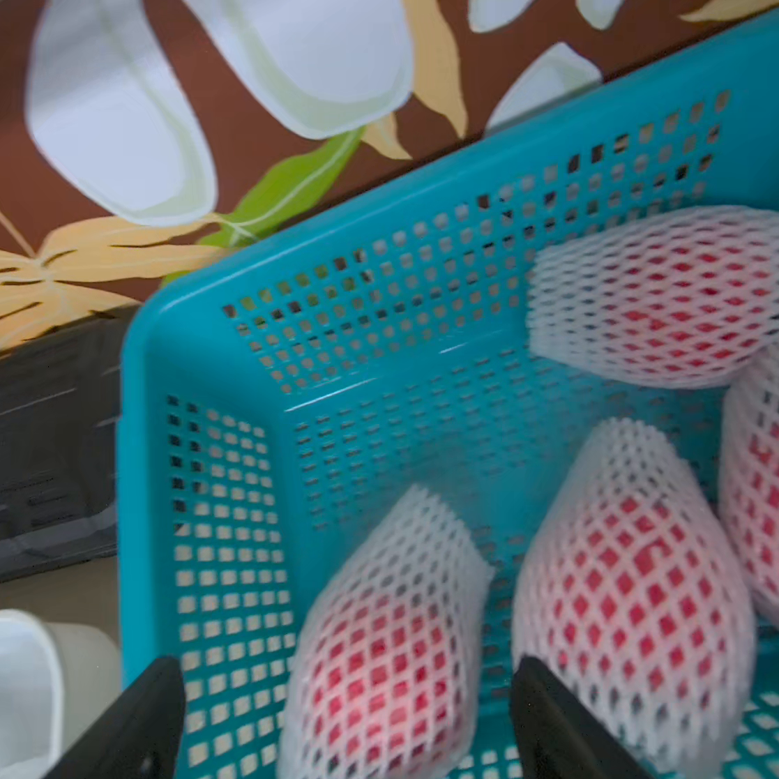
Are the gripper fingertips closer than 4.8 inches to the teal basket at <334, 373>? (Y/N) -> N.
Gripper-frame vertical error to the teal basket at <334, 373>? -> Down: 0.9 inches.
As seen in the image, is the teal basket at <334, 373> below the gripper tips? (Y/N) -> N.
